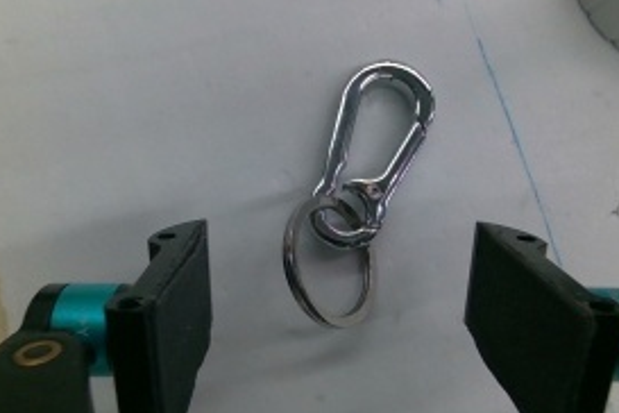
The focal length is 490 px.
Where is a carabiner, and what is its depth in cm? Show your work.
Pixel: (375, 191)
Opposite edges: (322, 237), (407, 67)
Apparent span = sqrt((407 - 322)^2 + (237 - 67)^2) = 190 px
Physical span ≈ 4.8 cm
Distance from the camera = focal length * physical span / apparent span = 490 * 4.8 / 190 = 12.4 cm
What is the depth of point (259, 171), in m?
0.121
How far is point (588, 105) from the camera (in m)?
0.128
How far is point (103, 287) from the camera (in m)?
0.080
